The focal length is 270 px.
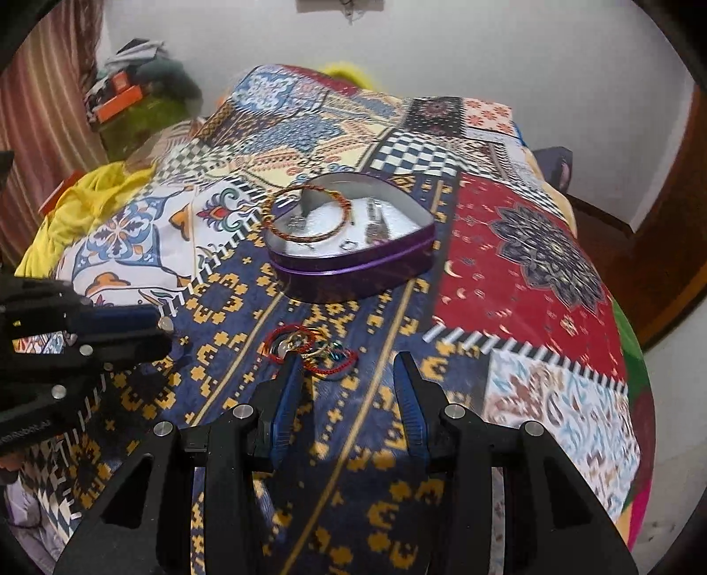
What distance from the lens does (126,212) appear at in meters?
0.179

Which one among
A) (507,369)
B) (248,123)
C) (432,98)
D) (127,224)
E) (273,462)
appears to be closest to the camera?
(273,462)

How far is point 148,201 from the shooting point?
0.198 meters

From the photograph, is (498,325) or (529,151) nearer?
(498,325)

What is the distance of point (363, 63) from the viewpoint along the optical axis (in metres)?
0.967

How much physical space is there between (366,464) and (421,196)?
202 mm

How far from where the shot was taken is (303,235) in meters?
0.167

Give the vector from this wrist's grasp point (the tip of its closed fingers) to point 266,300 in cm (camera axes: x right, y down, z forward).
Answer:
(-4.9, -3.2, 3.3)

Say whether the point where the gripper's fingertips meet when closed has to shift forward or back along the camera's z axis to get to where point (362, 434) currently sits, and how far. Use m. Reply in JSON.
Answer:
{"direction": "back", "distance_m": 0.021}

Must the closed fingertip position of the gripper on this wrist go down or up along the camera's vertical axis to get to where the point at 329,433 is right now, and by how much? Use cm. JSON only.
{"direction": "down", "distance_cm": 2.6}

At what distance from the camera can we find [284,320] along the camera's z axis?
0.501 feet

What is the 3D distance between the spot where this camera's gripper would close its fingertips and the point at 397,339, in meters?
0.029

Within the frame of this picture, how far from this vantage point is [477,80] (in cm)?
88.0

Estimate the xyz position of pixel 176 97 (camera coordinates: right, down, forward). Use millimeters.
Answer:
(-1045, -1207, 1125)

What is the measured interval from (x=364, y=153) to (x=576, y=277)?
23.4 cm

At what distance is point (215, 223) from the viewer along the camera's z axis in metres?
0.210

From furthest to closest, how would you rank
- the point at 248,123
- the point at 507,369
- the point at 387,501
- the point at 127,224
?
the point at 248,123, the point at 127,224, the point at 507,369, the point at 387,501

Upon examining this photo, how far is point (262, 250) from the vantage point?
19.2 cm

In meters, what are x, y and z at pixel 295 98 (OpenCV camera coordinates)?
(-0.107, -0.418, 0.475)

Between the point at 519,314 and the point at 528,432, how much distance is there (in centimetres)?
9.2

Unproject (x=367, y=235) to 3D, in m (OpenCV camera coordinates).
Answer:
(0.013, -0.034, 0.160)

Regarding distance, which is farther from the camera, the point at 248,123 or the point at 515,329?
the point at 248,123

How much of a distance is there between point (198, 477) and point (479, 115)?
746mm

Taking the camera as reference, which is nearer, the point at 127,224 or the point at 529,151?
the point at 127,224

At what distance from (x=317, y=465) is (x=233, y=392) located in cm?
5.6

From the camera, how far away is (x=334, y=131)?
288 mm

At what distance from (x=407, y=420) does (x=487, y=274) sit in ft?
0.370
